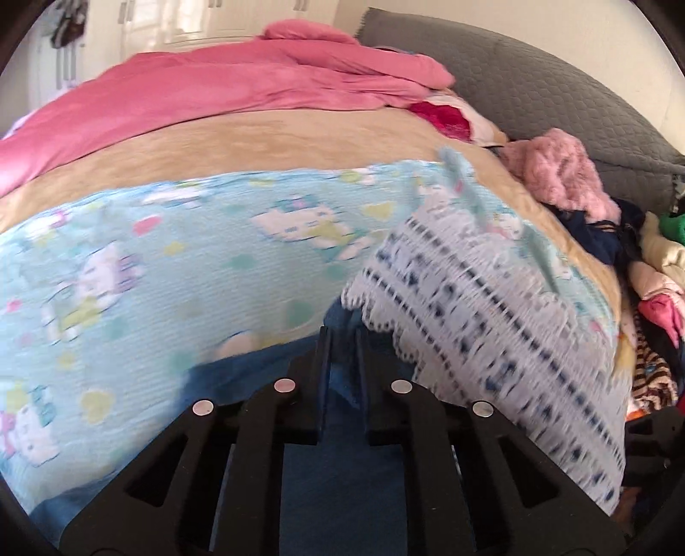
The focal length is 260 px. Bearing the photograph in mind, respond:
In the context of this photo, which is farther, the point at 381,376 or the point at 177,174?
the point at 177,174

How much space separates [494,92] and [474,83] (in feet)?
0.390

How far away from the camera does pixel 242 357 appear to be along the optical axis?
0.150m

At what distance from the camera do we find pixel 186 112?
0.421m

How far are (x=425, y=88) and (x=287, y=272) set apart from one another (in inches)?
41.25

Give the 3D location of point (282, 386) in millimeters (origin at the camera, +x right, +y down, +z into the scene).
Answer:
(-18, 35, 74)

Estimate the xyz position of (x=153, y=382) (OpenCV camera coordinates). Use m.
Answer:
(-0.131, 0.076, 0.138)

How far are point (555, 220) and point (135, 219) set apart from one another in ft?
2.701

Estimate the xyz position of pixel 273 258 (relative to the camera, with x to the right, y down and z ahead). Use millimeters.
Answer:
(-63, -14, 236)

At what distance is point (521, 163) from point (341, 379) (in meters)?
0.882

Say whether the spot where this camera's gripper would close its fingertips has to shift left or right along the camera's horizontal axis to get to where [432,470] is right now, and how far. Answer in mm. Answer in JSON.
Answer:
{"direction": "right", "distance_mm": 20}

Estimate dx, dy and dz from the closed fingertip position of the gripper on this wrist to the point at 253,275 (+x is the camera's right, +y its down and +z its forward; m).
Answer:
(-0.076, -0.033, 0.087)

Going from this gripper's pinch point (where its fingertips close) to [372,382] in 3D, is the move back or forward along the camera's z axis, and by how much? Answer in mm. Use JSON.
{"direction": "back", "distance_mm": 50}

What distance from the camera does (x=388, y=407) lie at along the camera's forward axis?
0.070m

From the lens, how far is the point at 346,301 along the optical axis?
0.429 feet

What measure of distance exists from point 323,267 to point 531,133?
115.4 centimetres

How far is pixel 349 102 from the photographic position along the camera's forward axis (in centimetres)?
68.5

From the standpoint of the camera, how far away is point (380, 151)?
0.476 m

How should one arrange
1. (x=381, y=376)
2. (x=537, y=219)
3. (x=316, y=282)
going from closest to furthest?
1. (x=381, y=376)
2. (x=316, y=282)
3. (x=537, y=219)

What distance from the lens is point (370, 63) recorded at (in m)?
0.723

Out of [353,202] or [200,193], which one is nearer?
[200,193]

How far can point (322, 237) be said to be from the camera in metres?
0.272

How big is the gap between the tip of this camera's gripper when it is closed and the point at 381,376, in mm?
48

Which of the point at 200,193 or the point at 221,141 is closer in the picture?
the point at 200,193

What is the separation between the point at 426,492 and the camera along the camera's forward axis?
0.039 metres

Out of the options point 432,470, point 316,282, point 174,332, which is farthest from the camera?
point 316,282

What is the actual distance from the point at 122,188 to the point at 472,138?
99.5 centimetres
